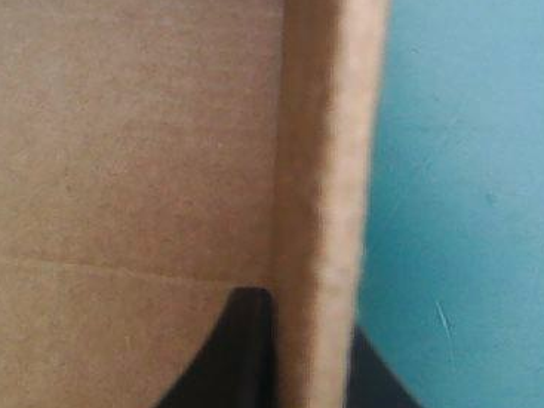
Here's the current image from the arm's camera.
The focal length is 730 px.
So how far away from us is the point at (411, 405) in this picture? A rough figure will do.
87 mm
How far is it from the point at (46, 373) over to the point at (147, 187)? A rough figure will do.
48 mm
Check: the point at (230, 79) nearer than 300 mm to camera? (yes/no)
Yes
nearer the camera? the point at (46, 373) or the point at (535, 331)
The point at (46, 373)
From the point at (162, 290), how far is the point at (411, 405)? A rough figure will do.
92 mm
